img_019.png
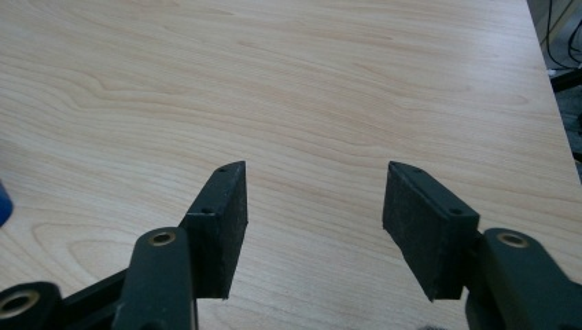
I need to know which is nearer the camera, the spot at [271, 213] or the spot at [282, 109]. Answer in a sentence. Weighing the spot at [271, 213] against the spot at [282, 109] for camera distance, the nearer is the spot at [271, 213].
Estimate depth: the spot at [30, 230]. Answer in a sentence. The camera sees the spot at [30, 230] at a depth of 16.6 cm.
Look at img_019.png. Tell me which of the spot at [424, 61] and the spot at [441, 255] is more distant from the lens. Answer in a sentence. Between the spot at [424, 61] and the spot at [441, 255], the greater distance from the camera belongs to the spot at [424, 61].
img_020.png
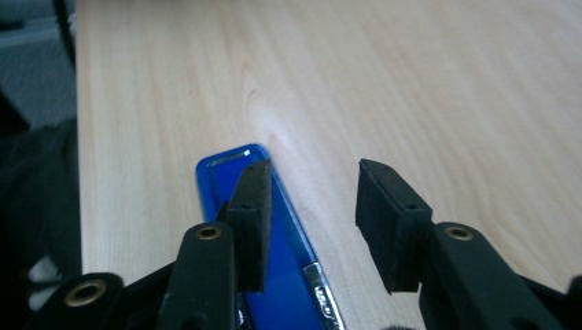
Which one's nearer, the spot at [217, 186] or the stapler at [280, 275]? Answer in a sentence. Of the spot at [217, 186] and the stapler at [280, 275], the camera is closer to the stapler at [280, 275].
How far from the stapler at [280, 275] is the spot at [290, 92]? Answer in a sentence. The direct distance between the spot at [290, 92] and the stapler at [280, 275] works out to 13.6 cm.
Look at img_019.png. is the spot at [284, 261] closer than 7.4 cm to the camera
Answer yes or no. no
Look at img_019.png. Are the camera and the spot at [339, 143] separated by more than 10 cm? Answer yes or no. yes
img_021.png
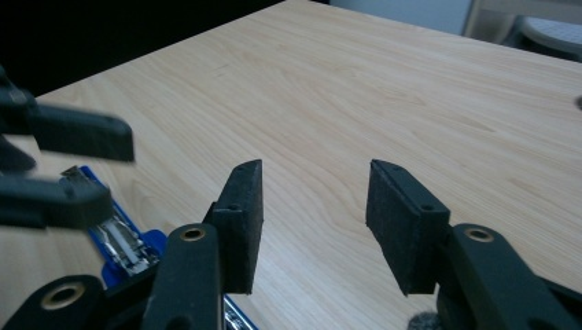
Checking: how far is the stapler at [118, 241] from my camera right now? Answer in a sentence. From the lens, the stapler at [118, 241] is about 19.9 cm away.
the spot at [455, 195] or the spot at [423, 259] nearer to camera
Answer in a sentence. Of the spot at [455, 195] and the spot at [423, 259], the lower depth value goes to the spot at [423, 259].
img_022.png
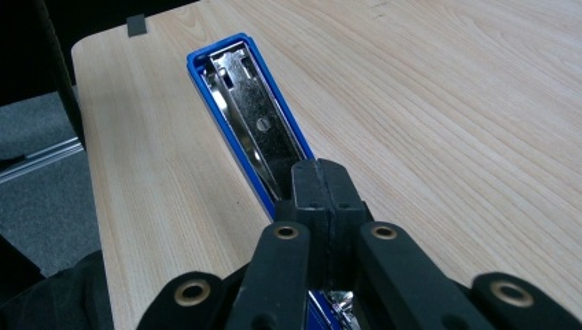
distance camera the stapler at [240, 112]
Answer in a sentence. The distance from the camera to the stapler at [240, 112] is 9.4 cm.
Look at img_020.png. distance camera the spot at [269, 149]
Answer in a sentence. Measured from the camera, the spot at [269, 149] is 20.8 cm away.
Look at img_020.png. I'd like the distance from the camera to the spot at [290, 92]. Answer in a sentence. By my estimate, the spot at [290, 92] is 23.1 cm from the camera.
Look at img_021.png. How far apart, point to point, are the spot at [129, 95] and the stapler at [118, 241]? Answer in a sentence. The vector from the spot at [129, 95] to the stapler at [118, 241] has a length of 27.5 cm.
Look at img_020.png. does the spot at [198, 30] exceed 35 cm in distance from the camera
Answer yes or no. no
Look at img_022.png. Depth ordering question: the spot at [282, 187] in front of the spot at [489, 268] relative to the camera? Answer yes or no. yes
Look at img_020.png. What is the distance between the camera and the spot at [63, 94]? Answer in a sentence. From where the picture was taken, the spot at [63, 94] is about 98.0 cm away.
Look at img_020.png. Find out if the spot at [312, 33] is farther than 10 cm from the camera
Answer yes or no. yes
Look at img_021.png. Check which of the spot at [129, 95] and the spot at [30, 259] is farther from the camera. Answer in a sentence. For the spot at [129, 95] versus the spot at [30, 259], the deeper object is the spot at [129, 95].
